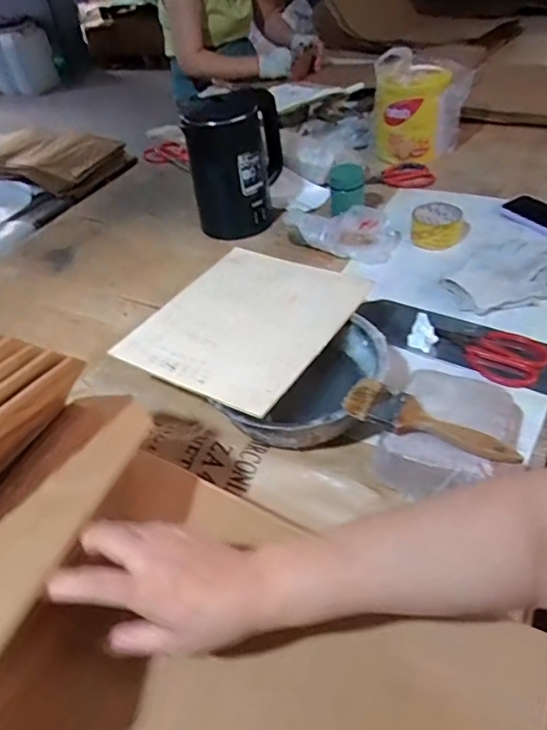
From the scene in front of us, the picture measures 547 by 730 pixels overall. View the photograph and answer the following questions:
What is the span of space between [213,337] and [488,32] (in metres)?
1.535

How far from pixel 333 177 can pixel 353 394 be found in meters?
0.584

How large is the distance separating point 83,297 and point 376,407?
2.023 ft

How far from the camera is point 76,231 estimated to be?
1.175 metres

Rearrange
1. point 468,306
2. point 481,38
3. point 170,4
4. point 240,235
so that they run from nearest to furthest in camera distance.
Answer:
point 468,306 < point 240,235 < point 481,38 < point 170,4

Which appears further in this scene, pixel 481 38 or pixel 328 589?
pixel 481 38

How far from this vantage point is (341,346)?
2.327ft

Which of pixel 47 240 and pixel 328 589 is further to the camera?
pixel 47 240

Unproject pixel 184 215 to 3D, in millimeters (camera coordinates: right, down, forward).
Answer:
(-196, -329, 1197)

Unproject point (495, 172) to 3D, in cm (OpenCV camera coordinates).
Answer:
(46.7, -40.4, 114.0)

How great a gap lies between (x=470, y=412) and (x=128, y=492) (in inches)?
14.27

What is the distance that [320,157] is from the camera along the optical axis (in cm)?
119.9

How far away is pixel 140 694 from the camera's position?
38.9cm

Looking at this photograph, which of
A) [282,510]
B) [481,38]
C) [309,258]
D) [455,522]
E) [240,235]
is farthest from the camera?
[481,38]

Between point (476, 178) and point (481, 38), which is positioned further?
point (481, 38)

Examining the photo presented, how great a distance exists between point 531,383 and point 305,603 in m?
0.450

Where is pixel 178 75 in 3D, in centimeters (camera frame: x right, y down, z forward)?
(-35.1, -106.9, 200.4)

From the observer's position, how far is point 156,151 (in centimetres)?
150.9

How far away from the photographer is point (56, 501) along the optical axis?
0.394 m

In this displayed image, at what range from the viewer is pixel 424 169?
115.6 centimetres

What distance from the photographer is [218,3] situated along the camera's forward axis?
6.201 feet

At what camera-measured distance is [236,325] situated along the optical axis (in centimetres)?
70.3

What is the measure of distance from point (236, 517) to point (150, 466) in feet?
0.344
